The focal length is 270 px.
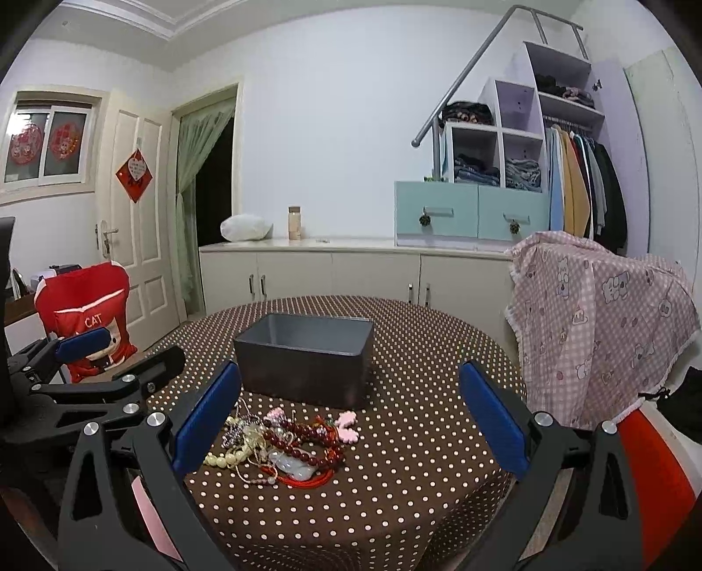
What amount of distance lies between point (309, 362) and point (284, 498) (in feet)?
0.432

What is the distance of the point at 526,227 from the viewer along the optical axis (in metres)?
0.999

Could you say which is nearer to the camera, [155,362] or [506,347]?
[155,362]

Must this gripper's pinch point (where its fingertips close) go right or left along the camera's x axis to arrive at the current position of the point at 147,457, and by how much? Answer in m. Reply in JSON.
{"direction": "left", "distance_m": 0.052}

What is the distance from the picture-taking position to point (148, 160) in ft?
5.064

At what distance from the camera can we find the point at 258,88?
148.1 centimetres

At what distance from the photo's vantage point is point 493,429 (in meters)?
0.073

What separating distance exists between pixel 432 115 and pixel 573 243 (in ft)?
2.732

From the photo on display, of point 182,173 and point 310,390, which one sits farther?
point 182,173

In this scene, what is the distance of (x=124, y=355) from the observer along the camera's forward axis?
76.1 centimetres

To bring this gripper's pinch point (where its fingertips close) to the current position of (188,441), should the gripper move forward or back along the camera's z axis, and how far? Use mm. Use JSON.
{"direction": "back", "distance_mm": 71}

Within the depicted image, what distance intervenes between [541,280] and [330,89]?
1.577 m

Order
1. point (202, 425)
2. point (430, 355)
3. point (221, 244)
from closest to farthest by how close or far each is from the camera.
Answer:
point (202, 425) → point (430, 355) → point (221, 244)

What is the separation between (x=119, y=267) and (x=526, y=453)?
123.4 centimetres

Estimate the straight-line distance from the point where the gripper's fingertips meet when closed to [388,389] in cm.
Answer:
18.9

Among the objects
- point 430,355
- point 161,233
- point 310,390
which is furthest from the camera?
point 161,233

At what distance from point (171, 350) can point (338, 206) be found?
1.519 m

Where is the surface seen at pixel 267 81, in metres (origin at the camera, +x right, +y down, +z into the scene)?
(-0.585, -1.455, 1.451)

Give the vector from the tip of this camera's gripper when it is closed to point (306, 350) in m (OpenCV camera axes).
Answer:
(-0.043, 0.024, 0.122)

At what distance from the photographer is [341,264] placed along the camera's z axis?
3.793 ft

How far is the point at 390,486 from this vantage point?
16.6cm

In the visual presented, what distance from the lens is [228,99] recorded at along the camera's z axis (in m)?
1.693

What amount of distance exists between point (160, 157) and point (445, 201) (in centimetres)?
223.4

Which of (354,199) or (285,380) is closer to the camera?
(285,380)

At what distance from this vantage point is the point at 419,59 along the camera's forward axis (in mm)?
1195

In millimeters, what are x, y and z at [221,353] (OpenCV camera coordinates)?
(-194, 101, 367)

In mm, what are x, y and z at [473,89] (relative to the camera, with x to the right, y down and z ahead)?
(724, -1155, 1161)
